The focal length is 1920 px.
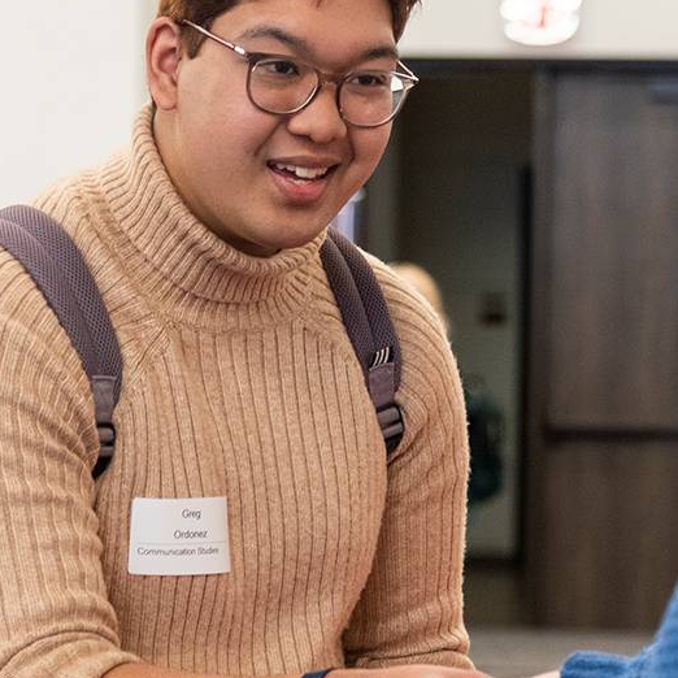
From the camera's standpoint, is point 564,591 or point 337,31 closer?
point 337,31

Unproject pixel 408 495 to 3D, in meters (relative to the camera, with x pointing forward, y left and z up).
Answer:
(1.82, -0.07, -0.15)

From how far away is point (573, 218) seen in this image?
9.64m

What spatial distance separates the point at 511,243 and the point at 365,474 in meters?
12.2

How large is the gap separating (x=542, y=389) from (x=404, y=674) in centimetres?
819

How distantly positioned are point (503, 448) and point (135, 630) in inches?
499

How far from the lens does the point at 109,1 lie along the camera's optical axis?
886cm

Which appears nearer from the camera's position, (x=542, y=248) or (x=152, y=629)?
(x=152, y=629)

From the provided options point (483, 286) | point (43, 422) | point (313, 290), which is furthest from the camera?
point (483, 286)

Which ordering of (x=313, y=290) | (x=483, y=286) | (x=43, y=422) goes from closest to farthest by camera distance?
1. (x=43, y=422)
2. (x=313, y=290)
3. (x=483, y=286)

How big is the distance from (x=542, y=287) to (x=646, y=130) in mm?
935

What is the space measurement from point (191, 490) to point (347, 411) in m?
0.19

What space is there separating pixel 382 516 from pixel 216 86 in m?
0.43

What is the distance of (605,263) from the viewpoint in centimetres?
962

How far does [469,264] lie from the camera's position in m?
13.9

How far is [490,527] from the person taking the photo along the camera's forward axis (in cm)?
1414

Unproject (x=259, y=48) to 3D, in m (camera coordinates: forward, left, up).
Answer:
(1.64, 0.07, 0.25)

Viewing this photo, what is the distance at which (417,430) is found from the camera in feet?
5.94

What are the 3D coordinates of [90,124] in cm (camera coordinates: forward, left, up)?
(887, 114, 98)

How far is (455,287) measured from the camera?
13990mm

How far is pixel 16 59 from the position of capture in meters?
8.92

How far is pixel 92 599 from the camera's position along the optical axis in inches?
59.5

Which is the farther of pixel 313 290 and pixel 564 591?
pixel 564 591
